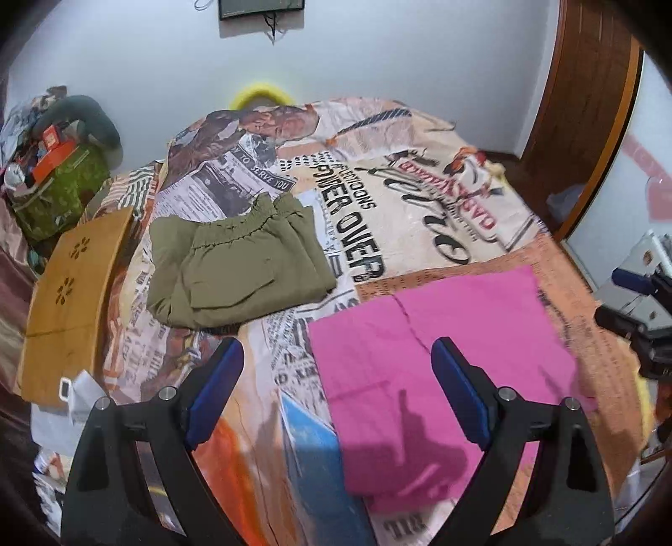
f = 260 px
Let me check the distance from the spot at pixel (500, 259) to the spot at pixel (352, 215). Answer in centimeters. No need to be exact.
25 centimetres.
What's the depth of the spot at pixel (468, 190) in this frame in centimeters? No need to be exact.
41 centimetres.
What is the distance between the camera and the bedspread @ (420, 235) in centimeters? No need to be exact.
34 centimetres.
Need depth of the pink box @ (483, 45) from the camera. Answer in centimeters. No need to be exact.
No pink box visible.
